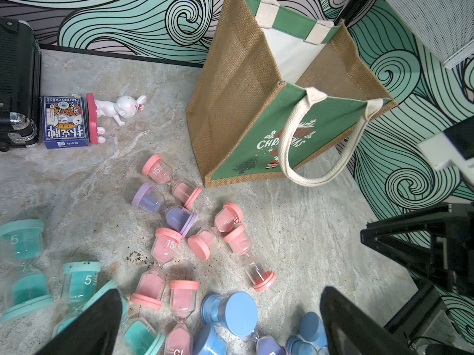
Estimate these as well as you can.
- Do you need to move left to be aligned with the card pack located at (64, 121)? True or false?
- True.
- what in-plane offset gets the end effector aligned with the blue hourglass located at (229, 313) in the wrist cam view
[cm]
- Right by 1.2 centimetres, then down by 15.5 centimetres.
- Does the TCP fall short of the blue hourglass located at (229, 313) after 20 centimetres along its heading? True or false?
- False.
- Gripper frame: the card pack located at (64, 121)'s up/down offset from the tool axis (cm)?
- Up by 2.2 centimetres.
